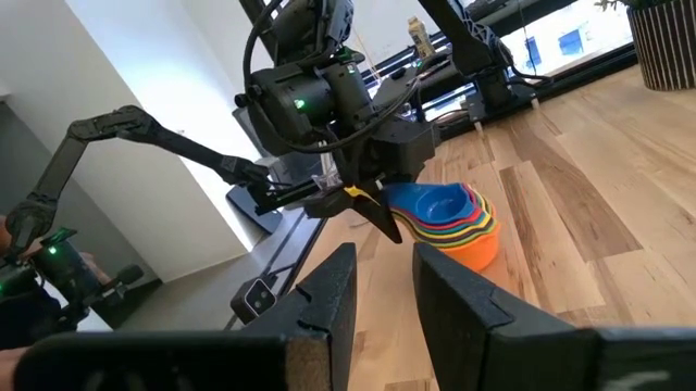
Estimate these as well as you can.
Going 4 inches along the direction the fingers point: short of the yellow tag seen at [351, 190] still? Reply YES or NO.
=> YES.
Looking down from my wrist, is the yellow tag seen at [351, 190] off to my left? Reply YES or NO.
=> YES.
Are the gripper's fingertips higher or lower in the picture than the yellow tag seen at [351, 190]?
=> Lower.
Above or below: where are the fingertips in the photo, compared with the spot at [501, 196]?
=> Below.
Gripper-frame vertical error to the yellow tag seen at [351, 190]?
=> Down: 2.5 inches.
